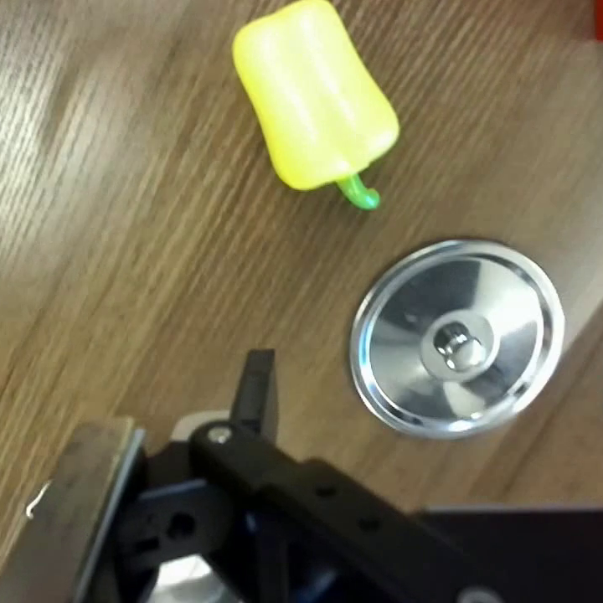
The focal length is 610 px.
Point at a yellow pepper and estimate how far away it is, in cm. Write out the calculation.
Position in the image: (315, 97)
Opposite edges: (263, 137), (378, 85)
Size in the image = √((378 - 263)² + (137 - 85)²) = 126 px
True size ≈ 4.6 cm
Distance = focal length × true size / size in the image = 610 × 4.6 / 126 = 22.3 cm
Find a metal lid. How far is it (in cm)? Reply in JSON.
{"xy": [458, 339], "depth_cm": 29.6}
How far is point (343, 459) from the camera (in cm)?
31.4
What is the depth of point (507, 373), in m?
0.304
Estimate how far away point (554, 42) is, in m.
0.255
